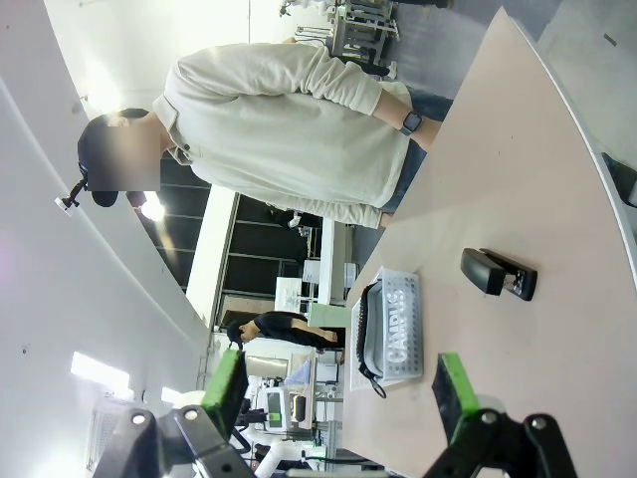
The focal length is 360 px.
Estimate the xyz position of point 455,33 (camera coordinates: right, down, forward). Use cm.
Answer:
(104.9, -163.1, 227.9)

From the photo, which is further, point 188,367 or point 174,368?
point 188,367

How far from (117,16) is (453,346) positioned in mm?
4203

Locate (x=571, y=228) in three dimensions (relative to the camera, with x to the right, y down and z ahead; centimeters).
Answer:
(23.1, -1.6, 27.1)

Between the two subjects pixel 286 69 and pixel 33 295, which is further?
pixel 33 295

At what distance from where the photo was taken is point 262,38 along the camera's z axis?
359.9 cm

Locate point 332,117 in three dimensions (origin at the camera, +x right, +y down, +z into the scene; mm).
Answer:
(32, -283, 753)

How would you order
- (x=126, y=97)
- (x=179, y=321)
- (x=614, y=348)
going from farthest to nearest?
(x=179, y=321) > (x=126, y=97) > (x=614, y=348)

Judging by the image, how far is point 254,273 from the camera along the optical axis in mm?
5870

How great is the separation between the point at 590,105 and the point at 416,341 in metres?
1.171

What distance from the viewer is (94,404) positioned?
2258 mm

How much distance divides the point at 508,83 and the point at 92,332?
2994mm

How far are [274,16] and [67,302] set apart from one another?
3465mm

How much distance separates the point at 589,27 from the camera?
2.978 ft

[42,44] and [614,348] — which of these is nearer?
[614,348]

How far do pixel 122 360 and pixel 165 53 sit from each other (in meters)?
3.308

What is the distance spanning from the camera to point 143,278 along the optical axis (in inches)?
135.09

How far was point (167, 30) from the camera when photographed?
10.481 feet

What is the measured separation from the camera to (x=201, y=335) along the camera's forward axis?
5300 mm

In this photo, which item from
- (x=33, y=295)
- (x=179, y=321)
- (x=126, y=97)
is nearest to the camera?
(x=33, y=295)

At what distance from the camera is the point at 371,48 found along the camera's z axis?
4090 mm

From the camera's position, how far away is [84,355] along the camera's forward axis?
224.6cm

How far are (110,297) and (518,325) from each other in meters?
3.178
